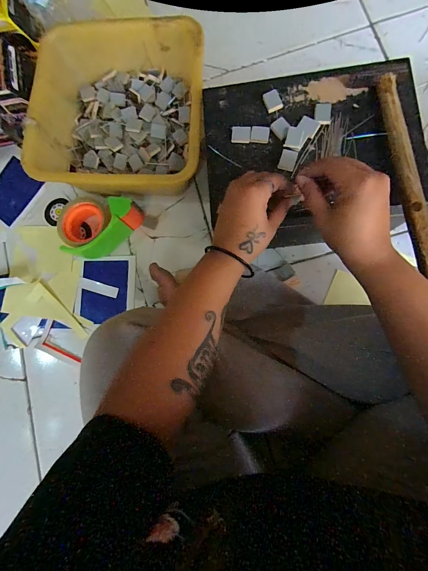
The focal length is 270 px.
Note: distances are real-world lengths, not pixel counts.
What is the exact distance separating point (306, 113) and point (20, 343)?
2.014 ft

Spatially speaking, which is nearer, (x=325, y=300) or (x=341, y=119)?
(x=341, y=119)

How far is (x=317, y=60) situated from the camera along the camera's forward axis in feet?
1.702

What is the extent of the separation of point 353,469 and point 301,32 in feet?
2.389

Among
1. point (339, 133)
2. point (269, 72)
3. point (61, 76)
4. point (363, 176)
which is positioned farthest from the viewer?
point (269, 72)

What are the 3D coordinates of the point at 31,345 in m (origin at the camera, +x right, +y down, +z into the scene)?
(-0.341, 0.113, 0.511)

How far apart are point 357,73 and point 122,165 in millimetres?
367

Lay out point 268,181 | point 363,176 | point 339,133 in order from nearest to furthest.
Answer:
point 363,176
point 268,181
point 339,133

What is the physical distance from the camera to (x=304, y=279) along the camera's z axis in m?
0.468

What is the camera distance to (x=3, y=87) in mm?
446

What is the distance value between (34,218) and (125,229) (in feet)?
0.688

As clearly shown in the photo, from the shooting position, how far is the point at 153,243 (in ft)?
1.681

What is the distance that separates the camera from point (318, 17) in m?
0.525

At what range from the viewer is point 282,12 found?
0.514 m

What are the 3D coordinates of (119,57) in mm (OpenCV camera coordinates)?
(-168, -407, 488)

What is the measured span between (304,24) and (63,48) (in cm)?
44.3

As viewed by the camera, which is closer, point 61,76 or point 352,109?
point 352,109

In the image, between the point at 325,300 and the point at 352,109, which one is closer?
the point at 352,109

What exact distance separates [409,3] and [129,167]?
61.3 cm

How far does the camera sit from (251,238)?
0.294 meters

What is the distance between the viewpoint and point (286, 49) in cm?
53.5

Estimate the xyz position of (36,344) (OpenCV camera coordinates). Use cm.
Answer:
(-32.9, 11.0, 50.8)

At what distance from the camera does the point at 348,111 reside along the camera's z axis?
1.187ft
